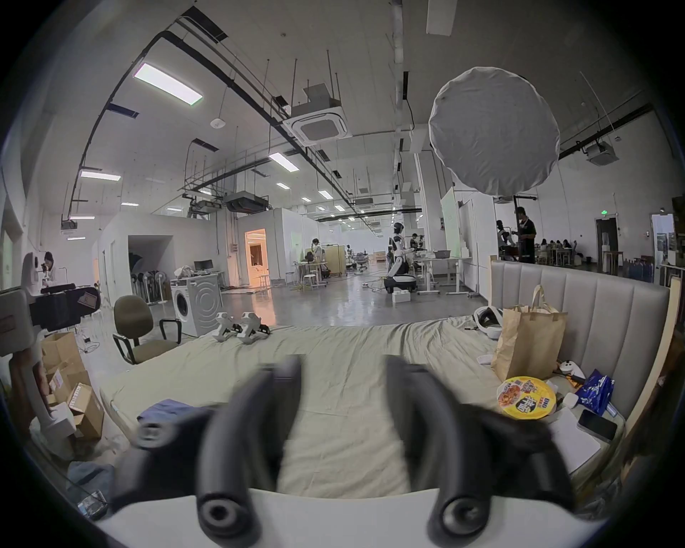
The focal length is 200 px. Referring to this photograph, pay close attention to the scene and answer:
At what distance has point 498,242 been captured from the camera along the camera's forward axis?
2.175 m

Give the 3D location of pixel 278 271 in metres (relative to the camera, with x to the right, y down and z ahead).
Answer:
(-2.435, -0.110, 7.411)

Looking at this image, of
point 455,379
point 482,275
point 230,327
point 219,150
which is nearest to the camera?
point 455,379

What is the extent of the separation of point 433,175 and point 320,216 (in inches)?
180.80

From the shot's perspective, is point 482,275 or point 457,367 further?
point 482,275

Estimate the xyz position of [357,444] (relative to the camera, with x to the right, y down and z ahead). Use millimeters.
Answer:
(36, 412, 382)

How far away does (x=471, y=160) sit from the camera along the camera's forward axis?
94.9cm

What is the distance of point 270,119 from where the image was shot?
113.16 inches

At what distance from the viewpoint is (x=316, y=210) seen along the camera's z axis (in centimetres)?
800.1

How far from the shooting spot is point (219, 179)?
16.186 feet

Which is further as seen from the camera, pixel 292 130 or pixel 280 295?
pixel 280 295

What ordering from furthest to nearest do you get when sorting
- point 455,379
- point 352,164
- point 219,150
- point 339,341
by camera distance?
point 352,164 > point 219,150 > point 339,341 > point 455,379

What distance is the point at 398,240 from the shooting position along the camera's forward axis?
4.379 metres

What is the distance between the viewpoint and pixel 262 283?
733.8 centimetres

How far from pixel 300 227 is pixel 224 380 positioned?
25.311ft

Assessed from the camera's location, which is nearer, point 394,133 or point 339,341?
point 339,341

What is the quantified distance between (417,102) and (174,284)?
22.400ft

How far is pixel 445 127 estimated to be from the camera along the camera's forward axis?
2.912 feet

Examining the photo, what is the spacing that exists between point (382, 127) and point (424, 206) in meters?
2.946

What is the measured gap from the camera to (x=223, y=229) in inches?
276.88

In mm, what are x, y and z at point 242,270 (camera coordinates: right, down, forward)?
(-4001, -146, 7517)

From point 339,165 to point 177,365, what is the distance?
8304 millimetres

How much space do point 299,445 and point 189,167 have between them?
891.7 centimetres
